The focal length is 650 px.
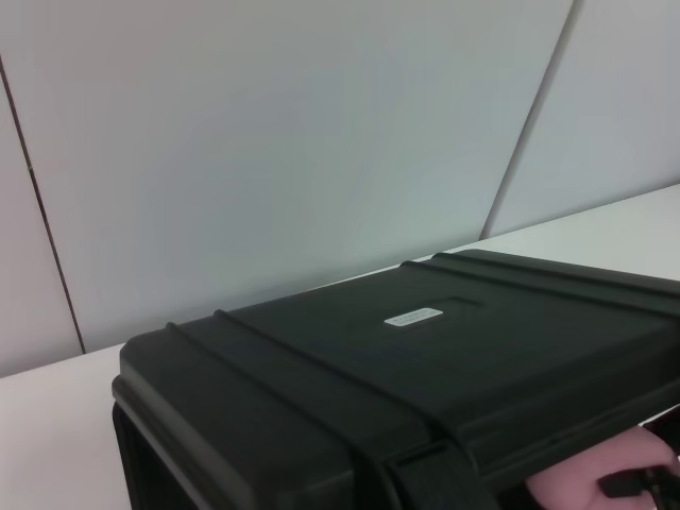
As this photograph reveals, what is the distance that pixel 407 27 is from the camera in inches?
17.78

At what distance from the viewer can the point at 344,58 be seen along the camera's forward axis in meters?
0.443

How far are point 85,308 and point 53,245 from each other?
0.069m

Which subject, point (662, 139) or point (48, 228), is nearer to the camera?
point (48, 228)

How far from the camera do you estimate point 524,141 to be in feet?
1.943

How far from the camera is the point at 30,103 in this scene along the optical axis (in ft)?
1.208

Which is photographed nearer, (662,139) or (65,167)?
(65,167)

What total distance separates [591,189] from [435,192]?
0.719ft

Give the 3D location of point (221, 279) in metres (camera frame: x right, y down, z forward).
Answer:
(-0.098, 0.014, 0.539)

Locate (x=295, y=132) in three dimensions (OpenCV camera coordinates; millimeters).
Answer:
(-31, -94, 466)

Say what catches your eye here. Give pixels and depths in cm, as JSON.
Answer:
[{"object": "pale panelled wall", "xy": [296, 139], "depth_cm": 47.1}]

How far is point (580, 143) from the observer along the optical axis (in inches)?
24.96

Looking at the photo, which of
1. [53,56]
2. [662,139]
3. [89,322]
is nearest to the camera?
[53,56]

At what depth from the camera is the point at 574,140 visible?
0.625m

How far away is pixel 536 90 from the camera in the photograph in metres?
0.550

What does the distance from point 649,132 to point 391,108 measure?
34.6cm

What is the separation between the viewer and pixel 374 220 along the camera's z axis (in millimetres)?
575

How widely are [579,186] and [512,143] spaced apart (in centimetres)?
14.2
